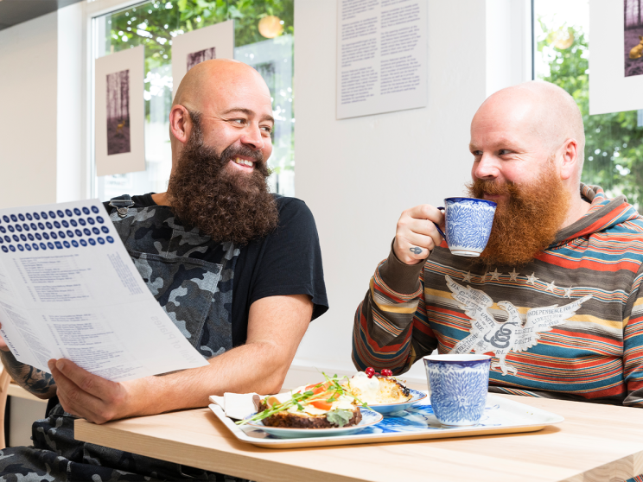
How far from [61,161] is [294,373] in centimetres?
232

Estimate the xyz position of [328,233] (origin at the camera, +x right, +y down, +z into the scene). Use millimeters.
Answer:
(34, -34, 2936)

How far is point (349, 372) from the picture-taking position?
2787 millimetres

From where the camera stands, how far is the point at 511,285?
1.48 m

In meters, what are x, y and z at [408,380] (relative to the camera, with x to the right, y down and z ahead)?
(0.36, 0.58, 2.64)

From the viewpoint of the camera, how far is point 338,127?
290cm

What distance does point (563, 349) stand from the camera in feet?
4.50

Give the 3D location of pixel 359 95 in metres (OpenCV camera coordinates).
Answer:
(0.17, -0.64, 2.82)

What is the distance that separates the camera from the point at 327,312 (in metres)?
2.91

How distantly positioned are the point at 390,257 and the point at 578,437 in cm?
62

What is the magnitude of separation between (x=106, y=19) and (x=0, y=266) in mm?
3909

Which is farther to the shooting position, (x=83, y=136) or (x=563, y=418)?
(x=83, y=136)

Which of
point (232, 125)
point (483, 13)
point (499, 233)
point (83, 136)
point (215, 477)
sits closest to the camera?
point (215, 477)

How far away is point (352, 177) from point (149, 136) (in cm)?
172

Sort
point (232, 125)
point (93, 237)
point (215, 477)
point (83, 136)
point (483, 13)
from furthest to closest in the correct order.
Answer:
point (83, 136) > point (483, 13) > point (232, 125) > point (215, 477) > point (93, 237)

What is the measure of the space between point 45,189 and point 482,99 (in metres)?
3.07

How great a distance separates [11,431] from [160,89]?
256 centimetres

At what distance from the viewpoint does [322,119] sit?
2.96 meters

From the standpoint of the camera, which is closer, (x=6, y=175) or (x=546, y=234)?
(x=546, y=234)

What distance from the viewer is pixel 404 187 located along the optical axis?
269 centimetres

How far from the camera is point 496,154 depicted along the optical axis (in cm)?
156

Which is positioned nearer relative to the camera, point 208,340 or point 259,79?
point 208,340

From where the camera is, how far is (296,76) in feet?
10.0
